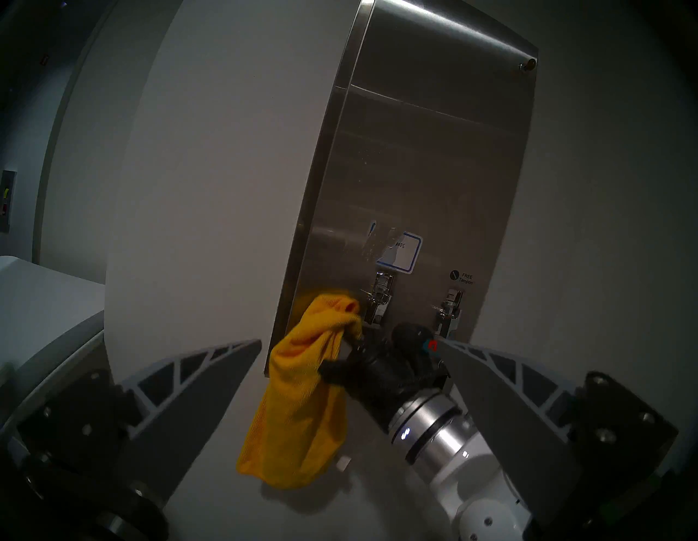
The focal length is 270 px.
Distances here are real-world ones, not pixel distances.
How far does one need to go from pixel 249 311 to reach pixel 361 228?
8.49 inches

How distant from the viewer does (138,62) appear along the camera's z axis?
1.684 ft

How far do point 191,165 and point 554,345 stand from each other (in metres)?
0.793

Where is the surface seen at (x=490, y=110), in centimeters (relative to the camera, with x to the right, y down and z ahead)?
(21.9, -24.8, 37.0)

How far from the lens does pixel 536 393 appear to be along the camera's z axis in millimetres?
68

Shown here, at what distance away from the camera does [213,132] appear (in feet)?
1.161

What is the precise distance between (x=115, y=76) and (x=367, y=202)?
766 millimetres

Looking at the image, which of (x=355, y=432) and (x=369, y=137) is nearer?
(x=369, y=137)

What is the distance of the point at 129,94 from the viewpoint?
52.8 centimetres

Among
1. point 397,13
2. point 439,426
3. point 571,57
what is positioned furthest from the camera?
point 571,57

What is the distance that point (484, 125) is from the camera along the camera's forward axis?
0.374 m

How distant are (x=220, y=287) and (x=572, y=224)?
0.692 metres

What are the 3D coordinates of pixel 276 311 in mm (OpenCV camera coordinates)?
(-105, 59, 390)

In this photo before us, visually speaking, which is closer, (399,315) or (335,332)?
(335,332)

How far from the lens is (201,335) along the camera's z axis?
1.320ft

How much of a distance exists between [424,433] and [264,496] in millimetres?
468

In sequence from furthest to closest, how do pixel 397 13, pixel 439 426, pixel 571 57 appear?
1. pixel 571 57
2. pixel 397 13
3. pixel 439 426

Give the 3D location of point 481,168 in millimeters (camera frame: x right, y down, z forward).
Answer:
(204, -157, 386)

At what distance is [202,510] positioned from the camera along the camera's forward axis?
460mm

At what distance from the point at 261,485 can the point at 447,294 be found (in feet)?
1.689

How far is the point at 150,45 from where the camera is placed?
0.508 meters

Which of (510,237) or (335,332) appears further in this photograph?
(510,237)

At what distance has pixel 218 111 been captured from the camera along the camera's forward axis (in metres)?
0.349
